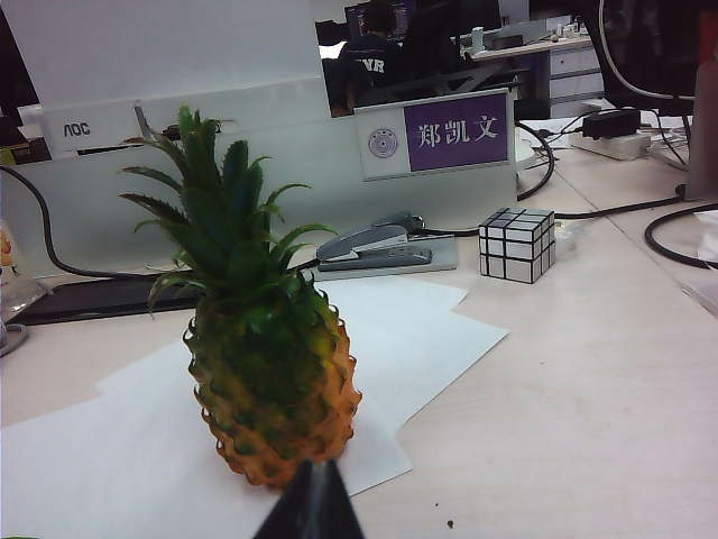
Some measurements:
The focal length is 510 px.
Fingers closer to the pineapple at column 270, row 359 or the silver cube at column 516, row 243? pineapple
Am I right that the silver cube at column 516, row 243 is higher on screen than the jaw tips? yes
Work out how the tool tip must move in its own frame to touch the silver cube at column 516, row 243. 14.9 cm to the right; 15.8 cm down; 37.8 cm forward
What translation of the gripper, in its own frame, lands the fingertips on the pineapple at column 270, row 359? 4.5 cm to the left; 10.3 cm down; 14.4 cm forward
